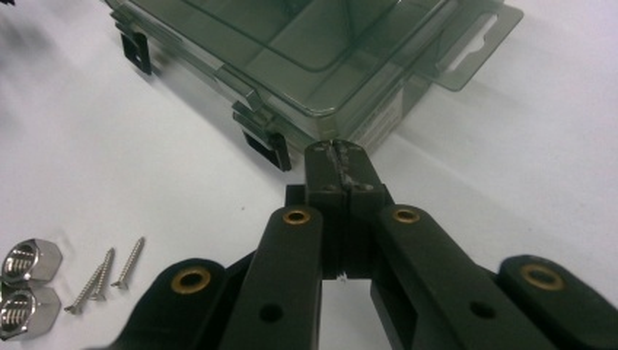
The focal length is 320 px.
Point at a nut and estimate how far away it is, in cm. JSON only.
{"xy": [31, 266], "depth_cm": 14.7}
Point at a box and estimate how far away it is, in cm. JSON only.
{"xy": [322, 66], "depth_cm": 16.5}
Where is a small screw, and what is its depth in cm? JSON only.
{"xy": [121, 283], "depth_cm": 14.3}
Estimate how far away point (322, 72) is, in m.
0.165
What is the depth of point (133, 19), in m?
0.172
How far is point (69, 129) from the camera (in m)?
0.201
